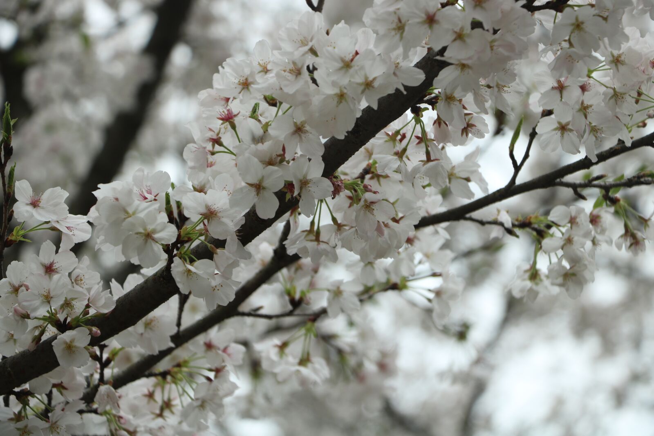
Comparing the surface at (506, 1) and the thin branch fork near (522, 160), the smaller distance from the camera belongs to the surface at (506, 1).
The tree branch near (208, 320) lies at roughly 51.8 centimetres from the camera.
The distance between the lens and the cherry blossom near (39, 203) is 43.0 centimetres.
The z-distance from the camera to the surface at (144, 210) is 39.5 centimetres.
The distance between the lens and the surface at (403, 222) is 44.6 centimetres.
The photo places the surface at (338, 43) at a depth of 38.7 centimetres.
